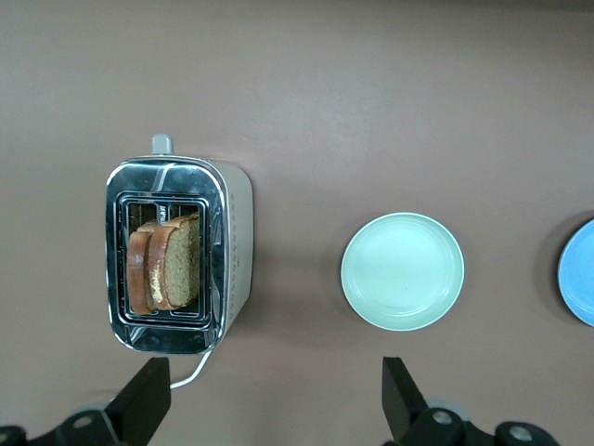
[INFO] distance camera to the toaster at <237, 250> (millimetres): 482
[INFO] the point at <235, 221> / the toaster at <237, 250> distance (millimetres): 39
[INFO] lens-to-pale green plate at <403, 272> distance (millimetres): 600
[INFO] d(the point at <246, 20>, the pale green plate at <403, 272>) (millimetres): 478
